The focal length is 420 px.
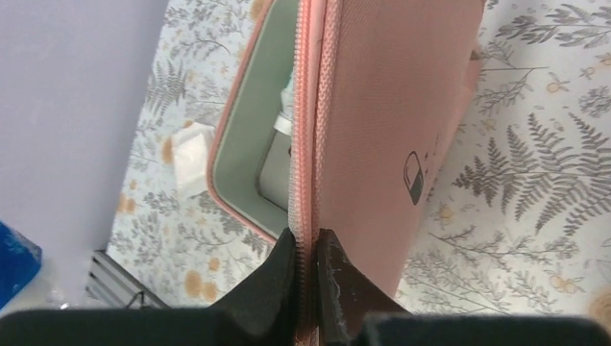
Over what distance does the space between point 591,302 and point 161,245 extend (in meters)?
0.570

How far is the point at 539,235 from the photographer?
13.25 inches

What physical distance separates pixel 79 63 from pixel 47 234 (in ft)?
0.978

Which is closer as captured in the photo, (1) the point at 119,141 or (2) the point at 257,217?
(2) the point at 257,217

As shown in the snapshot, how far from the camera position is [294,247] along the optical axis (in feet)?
0.396

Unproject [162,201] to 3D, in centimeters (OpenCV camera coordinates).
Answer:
(-23.0, 4.6, 67.3)

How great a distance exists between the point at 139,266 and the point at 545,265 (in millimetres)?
601

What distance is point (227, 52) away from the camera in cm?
61.8

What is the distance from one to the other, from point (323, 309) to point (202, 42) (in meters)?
0.649

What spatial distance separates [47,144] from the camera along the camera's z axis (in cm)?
68.8

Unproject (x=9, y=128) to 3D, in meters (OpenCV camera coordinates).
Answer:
(-0.456, -0.068, 0.642)

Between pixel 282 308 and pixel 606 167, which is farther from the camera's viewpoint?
pixel 606 167

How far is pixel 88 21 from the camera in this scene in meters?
0.687

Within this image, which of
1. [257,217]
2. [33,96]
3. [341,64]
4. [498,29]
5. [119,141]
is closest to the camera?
[341,64]

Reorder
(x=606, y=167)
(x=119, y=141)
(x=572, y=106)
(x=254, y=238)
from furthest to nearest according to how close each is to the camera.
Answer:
1. (x=119, y=141)
2. (x=254, y=238)
3. (x=572, y=106)
4. (x=606, y=167)

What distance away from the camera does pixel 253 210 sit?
489 mm

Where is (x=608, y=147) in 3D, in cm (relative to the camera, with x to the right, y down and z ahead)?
(23.5, -2.0, 31.6)

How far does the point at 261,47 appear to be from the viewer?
0.453 metres

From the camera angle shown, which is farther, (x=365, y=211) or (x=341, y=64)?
(x=365, y=211)

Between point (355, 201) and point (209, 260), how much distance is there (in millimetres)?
473

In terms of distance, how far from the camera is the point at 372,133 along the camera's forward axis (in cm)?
15.5

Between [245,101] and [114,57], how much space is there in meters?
0.411

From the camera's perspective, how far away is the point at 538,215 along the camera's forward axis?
33.9cm
